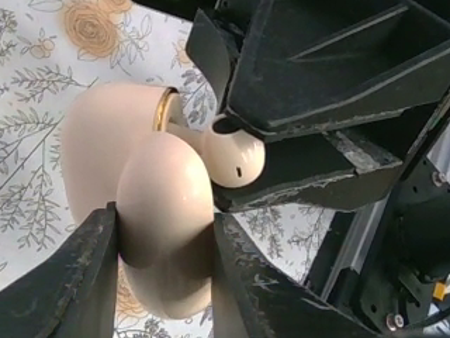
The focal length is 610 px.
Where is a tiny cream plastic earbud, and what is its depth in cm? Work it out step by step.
Position in the image: (228, 147)
Edge pixels: (200, 136), (258, 175)
Apparent size = √((258 − 200)² + (175 − 136)²) = 70 px
Physical size ≈ 1.6 cm
Depth = focal length × physical size / apparent size = 610 × 1.6 / 70 = 13.9 cm
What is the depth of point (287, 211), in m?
0.457
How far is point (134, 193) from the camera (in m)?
0.132
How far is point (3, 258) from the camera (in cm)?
32.1
